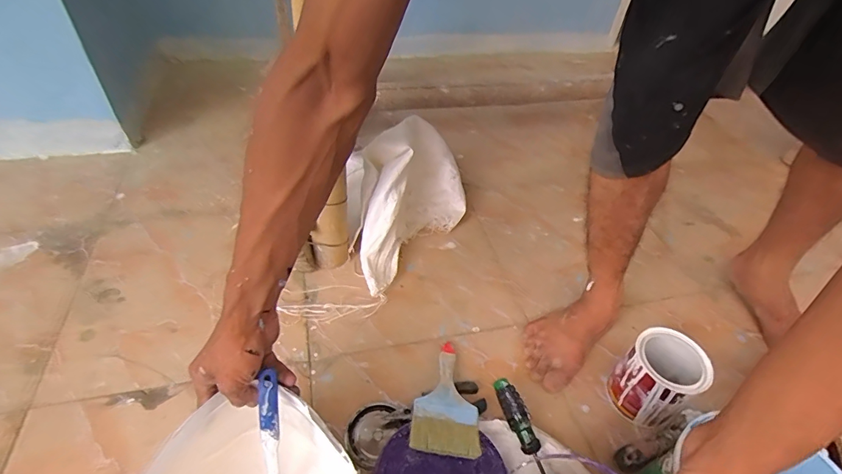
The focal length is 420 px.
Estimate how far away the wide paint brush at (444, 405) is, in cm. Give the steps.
Edge pixels: (449, 342), (439, 454)
True size across the line of sight ≈ 17.4 cm
Apparent size = √((449 - 439)² + (454 - 342)²) = 112 px
Depth = focal length · true size / apparent size = 420 · 17.4 / 112 = 65.2 cm
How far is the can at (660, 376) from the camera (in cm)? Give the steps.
Edge pixels: (615, 408), (699, 345)
True size across the line of sight ≈ 16.3 cm
Apparent size = √((699 - 615)² + (408 - 345)²) = 105 px
Depth = focal length · true size / apparent size = 420 · 16.3 / 105 = 65.2 cm
